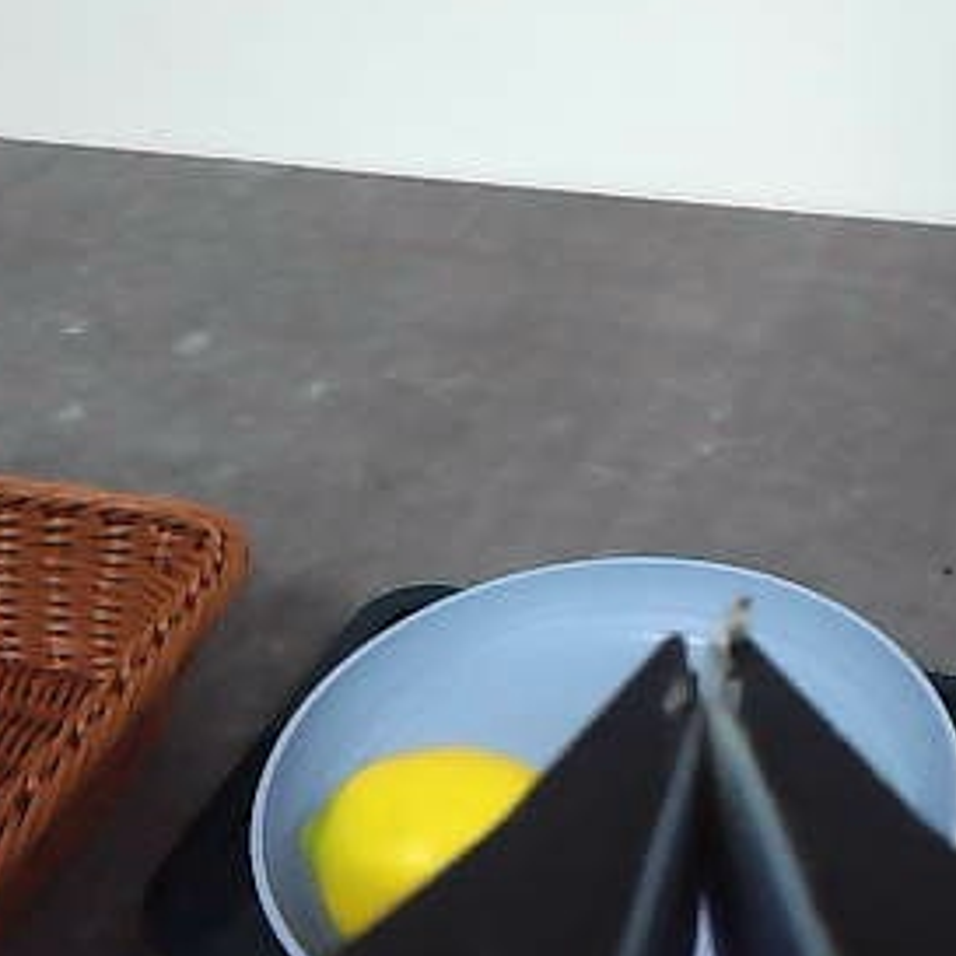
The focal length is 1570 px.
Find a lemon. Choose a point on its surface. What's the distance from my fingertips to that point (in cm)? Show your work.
Where the fingertips would meet: at (716, 752), depth ≈ 12.3 cm
Lemon: at (421, 807), depth ≈ 39.5 cm
Ahead = object depth - fingertip depth = 39.5 - 12.3 = 27.2 cm
Right of the fingertips ≈ -7.2 cm
Down from the fingertips ≈ 7.9 cm
Distance = √(ahead² + right² + down²) = √(27.2² + (-7.2)² + 7.9²) = 29.2 cm
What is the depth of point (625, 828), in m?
0.10
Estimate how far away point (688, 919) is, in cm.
11.5
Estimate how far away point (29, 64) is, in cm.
93.0
